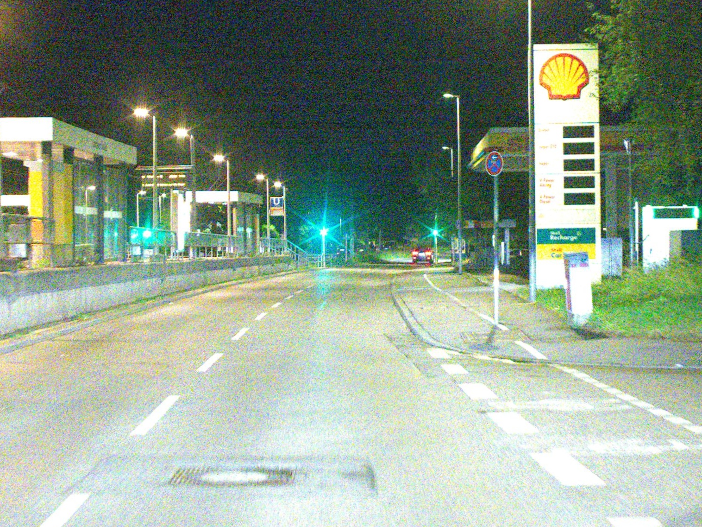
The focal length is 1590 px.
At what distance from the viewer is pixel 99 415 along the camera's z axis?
13.4 metres

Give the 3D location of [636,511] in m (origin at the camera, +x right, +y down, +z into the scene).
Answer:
(1.58, 1.36, 8.80)

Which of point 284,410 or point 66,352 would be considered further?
point 66,352

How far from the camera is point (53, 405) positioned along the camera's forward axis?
14.1m

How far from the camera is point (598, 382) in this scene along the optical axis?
56.3 feet

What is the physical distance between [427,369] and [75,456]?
865 centimetres

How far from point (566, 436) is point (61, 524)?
201 inches

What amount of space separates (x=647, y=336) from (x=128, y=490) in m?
14.7

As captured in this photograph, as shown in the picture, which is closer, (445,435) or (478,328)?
(445,435)

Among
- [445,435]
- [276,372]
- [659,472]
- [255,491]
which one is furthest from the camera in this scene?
[276,372]

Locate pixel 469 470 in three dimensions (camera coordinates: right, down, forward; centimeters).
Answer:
(79, 136, 1056)

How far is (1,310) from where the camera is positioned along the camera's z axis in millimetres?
22859

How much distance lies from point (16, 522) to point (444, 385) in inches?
350

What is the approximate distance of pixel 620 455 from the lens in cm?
1136

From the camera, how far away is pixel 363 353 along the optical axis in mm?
21300

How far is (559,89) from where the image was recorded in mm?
38564

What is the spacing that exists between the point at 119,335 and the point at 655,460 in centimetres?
1456

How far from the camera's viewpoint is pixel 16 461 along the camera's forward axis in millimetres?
10861

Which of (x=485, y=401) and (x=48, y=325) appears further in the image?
(x=48, y=325)

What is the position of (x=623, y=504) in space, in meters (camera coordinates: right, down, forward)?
(1.54, 1.35, 8.94)

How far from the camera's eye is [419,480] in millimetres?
10120

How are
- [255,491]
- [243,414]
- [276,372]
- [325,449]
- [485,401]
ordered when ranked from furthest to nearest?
[276,372]
[485,401]
[243,414]
[325,449]
[255,491]

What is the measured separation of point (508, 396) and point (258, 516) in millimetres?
7426
